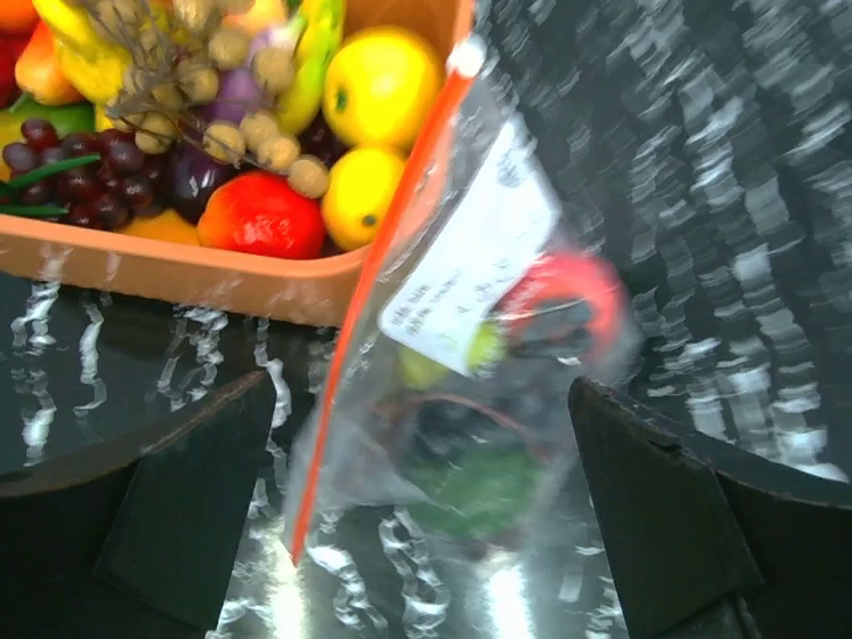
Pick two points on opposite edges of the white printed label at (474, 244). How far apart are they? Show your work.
Actual size ≈ 5.1 cm
Edges: (446, 225), (522, 276)
Size in pixels = √((522 - 446)² + (276 - 225)²) = 92 px
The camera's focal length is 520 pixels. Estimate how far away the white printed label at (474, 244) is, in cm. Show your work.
Depth = focal length × actual size / size in pixels = 520 × 5.1 / 92 = 28.8 cm
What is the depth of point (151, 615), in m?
0.085
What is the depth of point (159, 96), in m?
0.311
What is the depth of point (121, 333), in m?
0.412
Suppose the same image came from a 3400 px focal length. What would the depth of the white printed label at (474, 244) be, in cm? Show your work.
Depth = focal length × actual size / size in pixels = 3400 × 5.1 / 92 = 188.5 cm
